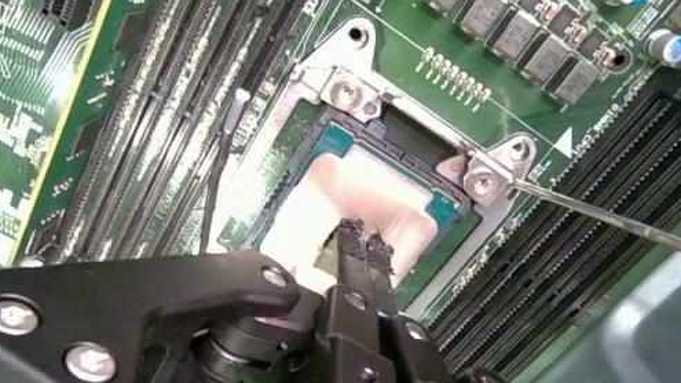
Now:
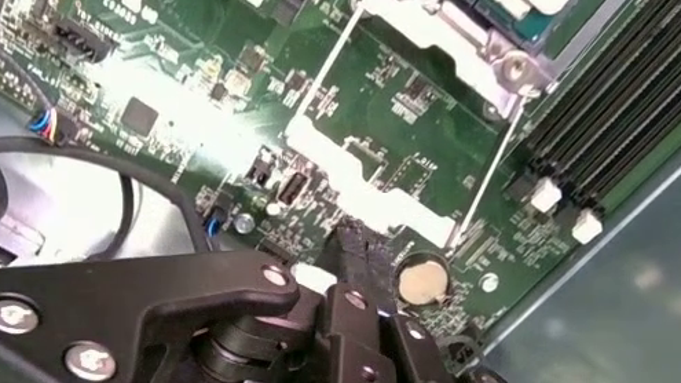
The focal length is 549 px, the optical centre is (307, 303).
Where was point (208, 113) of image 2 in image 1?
hidden
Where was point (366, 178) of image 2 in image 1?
out of view
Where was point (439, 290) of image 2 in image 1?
out of view
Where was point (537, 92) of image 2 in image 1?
hidden
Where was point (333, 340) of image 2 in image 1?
on the gripper
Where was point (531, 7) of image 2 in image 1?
hidden
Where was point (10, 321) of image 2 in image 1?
on the gripper
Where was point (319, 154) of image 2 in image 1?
out of view
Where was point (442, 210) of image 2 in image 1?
out of view
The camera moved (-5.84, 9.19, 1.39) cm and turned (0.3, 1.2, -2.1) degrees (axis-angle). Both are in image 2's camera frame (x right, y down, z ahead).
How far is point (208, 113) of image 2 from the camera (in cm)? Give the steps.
Same point in image 1: hidden, so can't triangulate
Depth by eye ≈ 19.2 cm
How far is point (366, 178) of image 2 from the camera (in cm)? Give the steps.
Same point in image 1: out of view, so can't triangulate
Depth by eye ≈ 20.2 cm
